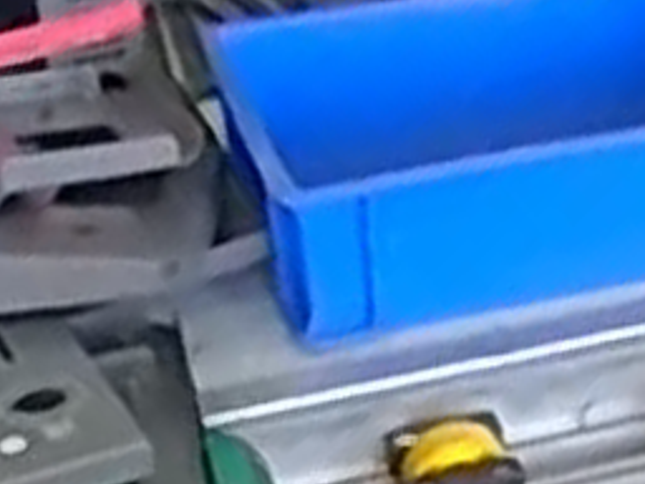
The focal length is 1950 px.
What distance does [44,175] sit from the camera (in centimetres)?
88.8

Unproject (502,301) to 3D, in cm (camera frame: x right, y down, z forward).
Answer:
(8.6, 2.8, 93.2)

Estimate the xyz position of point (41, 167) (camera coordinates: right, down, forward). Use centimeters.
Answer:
(-12.4, -3.3, 88.7)

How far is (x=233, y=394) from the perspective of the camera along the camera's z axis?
0.879 m

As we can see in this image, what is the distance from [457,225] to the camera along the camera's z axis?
0.902 m

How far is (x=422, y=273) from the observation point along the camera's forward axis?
910 millimetres

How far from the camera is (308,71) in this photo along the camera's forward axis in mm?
1048

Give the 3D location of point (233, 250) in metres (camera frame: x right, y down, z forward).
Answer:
(-0.041, 0.004, 0.918)

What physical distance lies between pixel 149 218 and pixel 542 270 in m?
0.188

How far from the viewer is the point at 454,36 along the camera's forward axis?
1.068 metres

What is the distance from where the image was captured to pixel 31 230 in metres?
0.893

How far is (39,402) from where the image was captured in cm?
78.4

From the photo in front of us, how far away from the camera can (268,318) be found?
0.919 m
